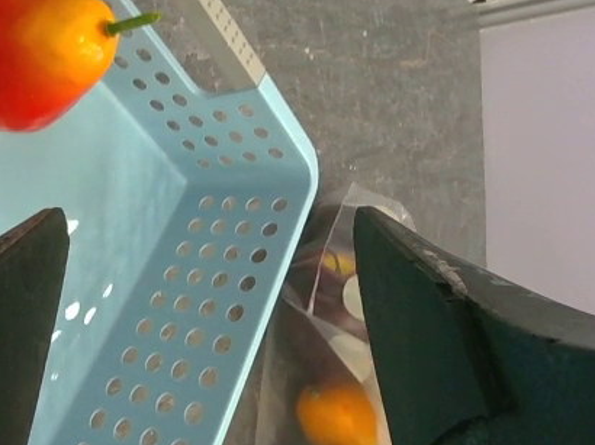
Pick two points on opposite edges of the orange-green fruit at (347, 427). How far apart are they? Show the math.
Actual size ≈ 4.8 cm
Edges: (303, 430), (377, 426)
Apparent size = √((377 - 303)² + (430 - 426)²) = 74 px
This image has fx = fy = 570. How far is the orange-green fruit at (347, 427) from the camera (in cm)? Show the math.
Distance = focal length × actual size / apparent size = 570 × 4.8 / 74 = 37.0 cm
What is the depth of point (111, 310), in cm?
27.9
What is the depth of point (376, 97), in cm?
53.7
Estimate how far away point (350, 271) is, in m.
0.345
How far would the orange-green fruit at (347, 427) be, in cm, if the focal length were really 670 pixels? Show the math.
Distance = focal length × actual size / apparent size = 670 × 4.8 / 74 = 43.5 cm
